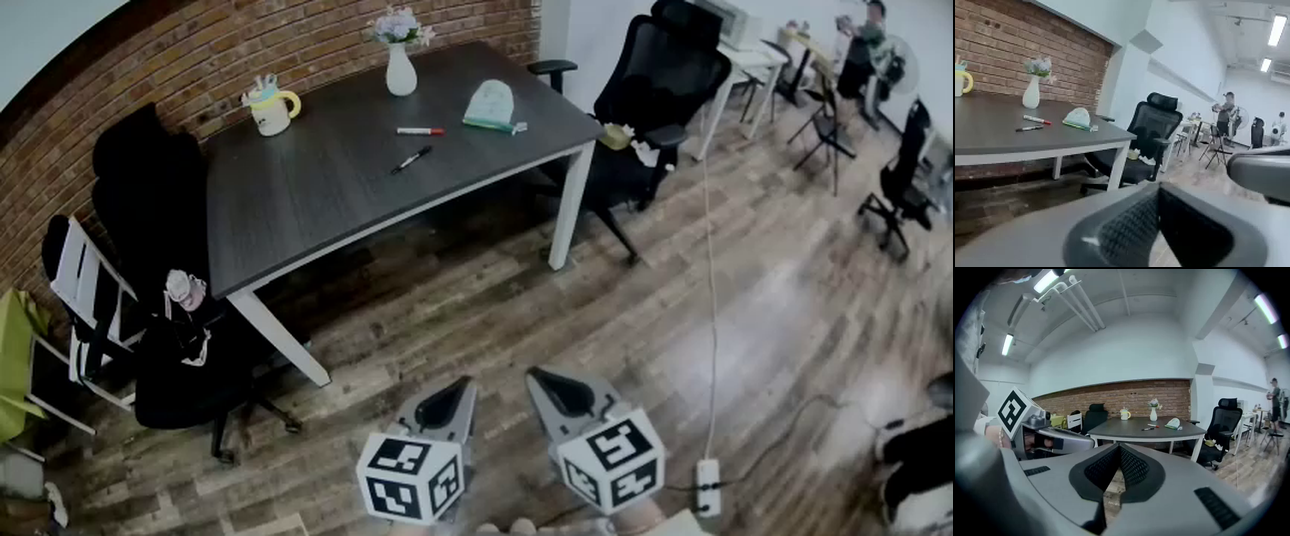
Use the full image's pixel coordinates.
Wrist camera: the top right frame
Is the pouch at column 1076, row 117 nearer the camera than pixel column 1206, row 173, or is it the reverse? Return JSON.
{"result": "pouch at column 1076, row 117"}

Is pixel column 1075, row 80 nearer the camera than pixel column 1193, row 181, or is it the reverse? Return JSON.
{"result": "pixel column 1075, row 80"}

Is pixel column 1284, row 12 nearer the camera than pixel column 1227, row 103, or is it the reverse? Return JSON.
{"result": "pixel column 1284, row 12"}

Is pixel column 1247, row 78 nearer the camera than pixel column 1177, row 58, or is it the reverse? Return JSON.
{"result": "pixel column 1177, row 58"}

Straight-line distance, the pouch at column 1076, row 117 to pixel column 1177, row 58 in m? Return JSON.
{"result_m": 2.09}

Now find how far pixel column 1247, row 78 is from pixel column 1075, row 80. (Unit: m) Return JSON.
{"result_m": 5.46}

